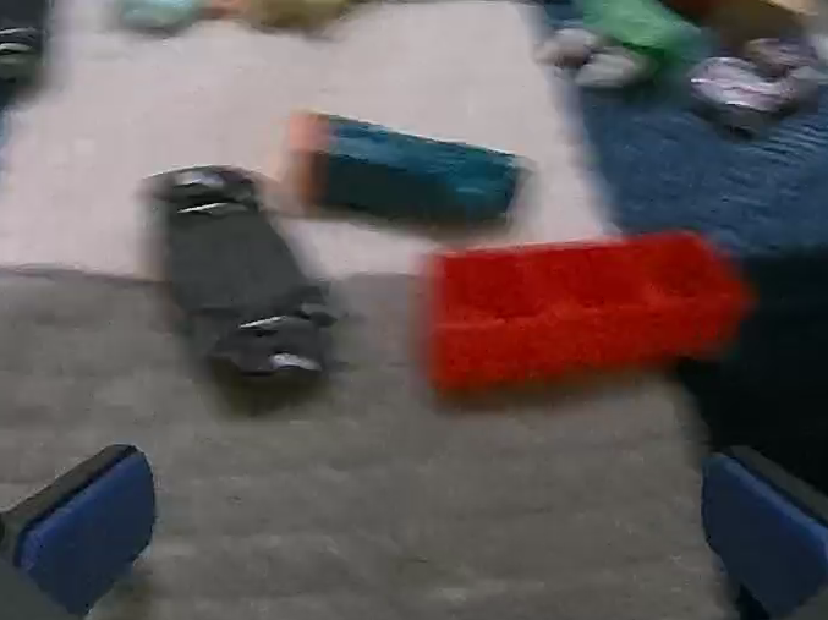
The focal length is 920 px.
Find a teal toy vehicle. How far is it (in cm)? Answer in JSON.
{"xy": [410, 171], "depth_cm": 23.4}
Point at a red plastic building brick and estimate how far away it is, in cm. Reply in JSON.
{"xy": [581, 308], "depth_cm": 21.3}
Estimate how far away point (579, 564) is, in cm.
18.6
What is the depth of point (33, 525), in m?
0.098
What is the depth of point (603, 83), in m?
0.300
